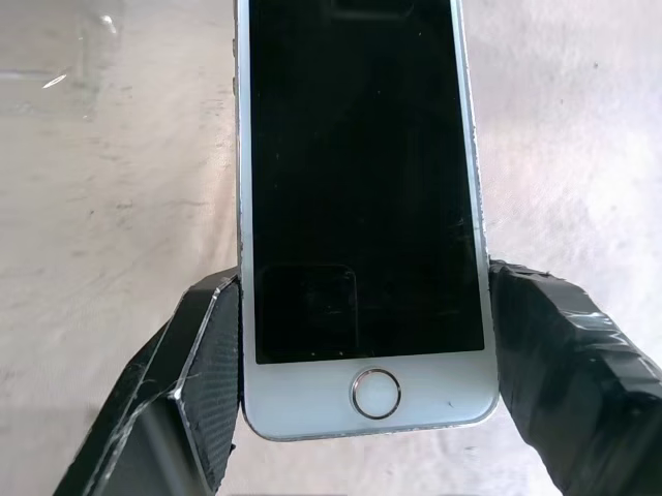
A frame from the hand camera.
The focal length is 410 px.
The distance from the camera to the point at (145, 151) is 0.148 m.
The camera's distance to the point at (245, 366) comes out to 0.083 m.
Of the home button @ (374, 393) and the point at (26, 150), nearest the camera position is the home button @ (374, 393).
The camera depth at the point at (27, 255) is 0.133 m.
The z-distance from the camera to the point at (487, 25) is 0.186 m.
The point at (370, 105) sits 0.097 m from the camera.
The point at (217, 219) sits 0.145 m from the camera.
